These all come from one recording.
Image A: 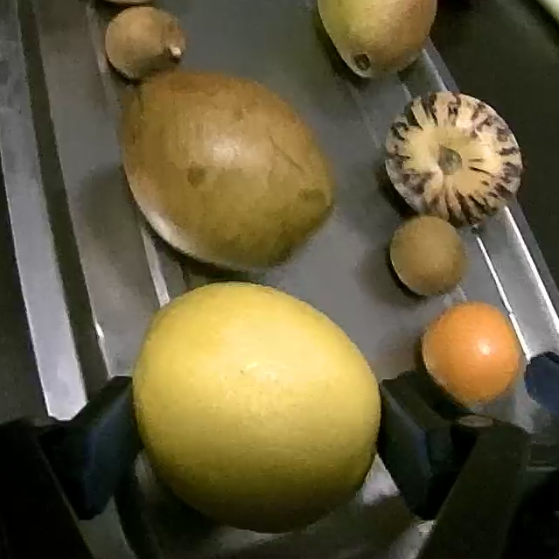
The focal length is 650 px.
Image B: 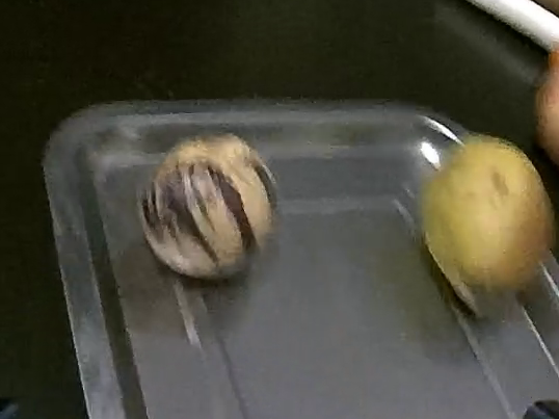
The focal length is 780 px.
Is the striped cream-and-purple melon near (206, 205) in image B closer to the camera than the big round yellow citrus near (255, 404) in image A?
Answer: No.
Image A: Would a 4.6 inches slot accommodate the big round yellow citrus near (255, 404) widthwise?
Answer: Yes.
